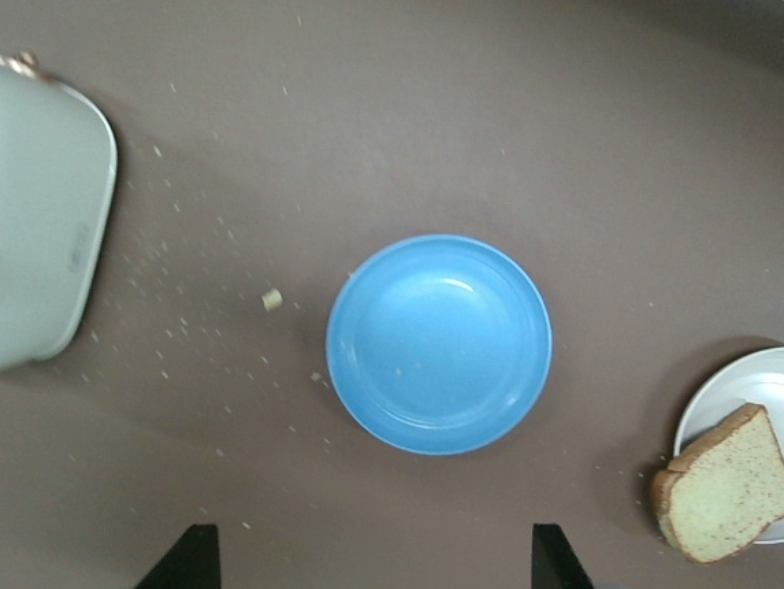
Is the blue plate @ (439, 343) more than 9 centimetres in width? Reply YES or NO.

YES

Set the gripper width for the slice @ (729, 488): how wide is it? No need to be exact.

Looks like 14 centimetres.

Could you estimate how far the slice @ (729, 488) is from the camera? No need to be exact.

About 48 centimetres from the camera.

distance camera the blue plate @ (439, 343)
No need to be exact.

48 centimetres from the camera.

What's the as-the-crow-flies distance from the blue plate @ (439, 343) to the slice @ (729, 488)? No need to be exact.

~30 centimetres

